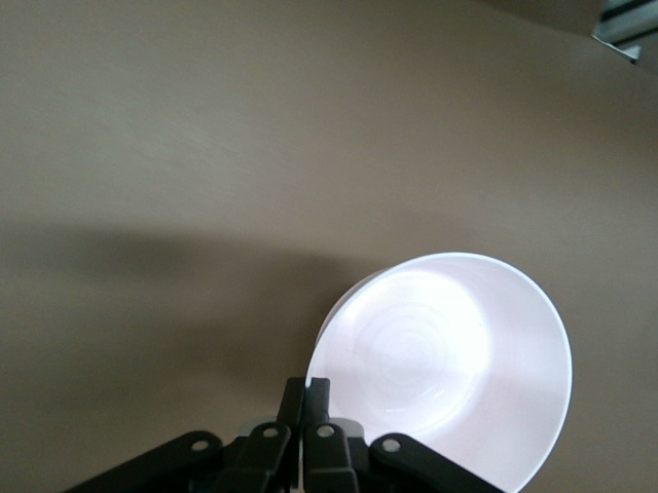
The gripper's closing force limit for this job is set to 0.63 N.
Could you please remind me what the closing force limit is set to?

The closing force limit is set to 0.63 N.

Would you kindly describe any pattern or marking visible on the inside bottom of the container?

Faint concentric rings can be seen on the inside bottom.

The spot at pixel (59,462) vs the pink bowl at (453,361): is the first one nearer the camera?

No

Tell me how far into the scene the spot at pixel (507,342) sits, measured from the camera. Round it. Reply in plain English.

I'd estimate 19 cm.

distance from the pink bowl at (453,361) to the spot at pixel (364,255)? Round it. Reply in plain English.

The distance is about 12 cm.

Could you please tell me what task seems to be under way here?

The gripper seems to be grasping or handling a round container by its rim.

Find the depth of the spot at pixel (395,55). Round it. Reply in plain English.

That's 30 cm.

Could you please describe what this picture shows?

A black gripper is at the rim of a pale, round, empty container above a plain brownish surface, with a shadow to the left and part of a metallic-looking object in the top right corner.

